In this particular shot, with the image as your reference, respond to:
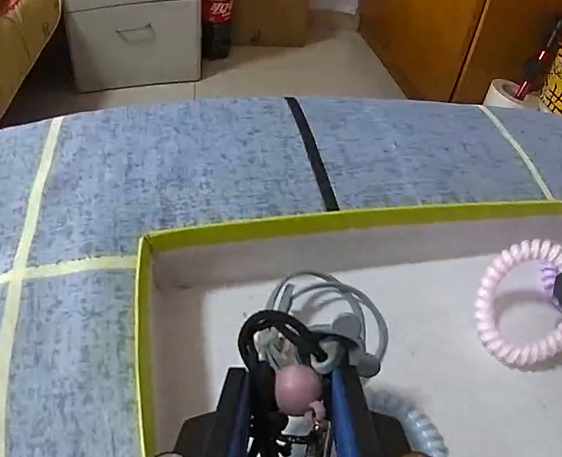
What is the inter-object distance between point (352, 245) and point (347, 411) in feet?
0.335

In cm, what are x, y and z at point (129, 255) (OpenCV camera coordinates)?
(-6.8, 1.2, 19.1)

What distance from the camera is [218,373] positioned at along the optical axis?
157mm

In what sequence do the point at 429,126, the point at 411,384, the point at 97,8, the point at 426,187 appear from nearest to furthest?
the point at 411,384, the point at 426,187, the point at 429,126, the point at 97,8

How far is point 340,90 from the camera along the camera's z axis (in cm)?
130.8

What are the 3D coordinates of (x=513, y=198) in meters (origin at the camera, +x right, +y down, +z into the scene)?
(0.143, -0.021, 0.245)

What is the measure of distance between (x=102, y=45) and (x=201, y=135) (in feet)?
3.505

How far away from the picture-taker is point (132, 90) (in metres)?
1.213

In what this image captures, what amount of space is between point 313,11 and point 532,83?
3.109ft

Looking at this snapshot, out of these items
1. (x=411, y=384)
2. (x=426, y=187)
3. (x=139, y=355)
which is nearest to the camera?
(x=139, y=355)

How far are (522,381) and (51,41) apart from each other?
4.428ft

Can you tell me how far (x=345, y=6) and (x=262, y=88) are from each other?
65.5 cm

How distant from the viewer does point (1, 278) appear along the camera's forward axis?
0.176 meters

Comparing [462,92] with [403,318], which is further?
[462,92]

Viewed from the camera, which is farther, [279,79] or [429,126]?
[279,79]

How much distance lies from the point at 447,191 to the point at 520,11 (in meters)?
0.896

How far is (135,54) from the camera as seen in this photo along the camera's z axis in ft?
3.774

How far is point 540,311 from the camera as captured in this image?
18.8cm

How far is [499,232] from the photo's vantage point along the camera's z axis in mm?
202

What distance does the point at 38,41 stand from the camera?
0.886m

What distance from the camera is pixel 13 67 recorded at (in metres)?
0.767

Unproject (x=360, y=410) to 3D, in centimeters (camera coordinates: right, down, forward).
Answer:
(1.8, 4.0, 9.1)

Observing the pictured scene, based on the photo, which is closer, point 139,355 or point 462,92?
point 139,355
